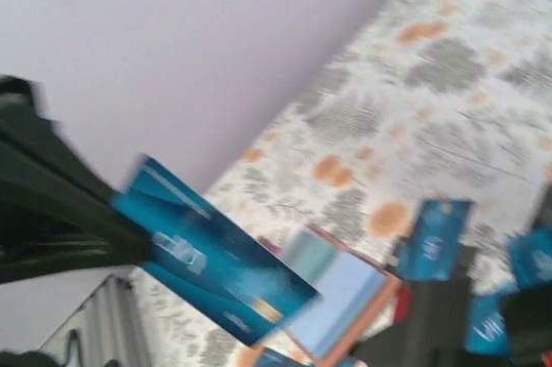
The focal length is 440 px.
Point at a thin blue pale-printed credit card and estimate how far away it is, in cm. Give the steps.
Position in the image: (210, 262)
Endpoints: (122, 192), (285, 322)
Size in the image = sqrt((285 - 122)^2 + (322 - 192)^2) = 208 px
Actual size: about 8.3 cm
Distance = focal length * actual size / size in the image = 440 * 8.3 / 208 = 17.6 cm
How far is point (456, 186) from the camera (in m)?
0.412
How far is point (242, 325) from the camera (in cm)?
19.3
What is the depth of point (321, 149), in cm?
58.3
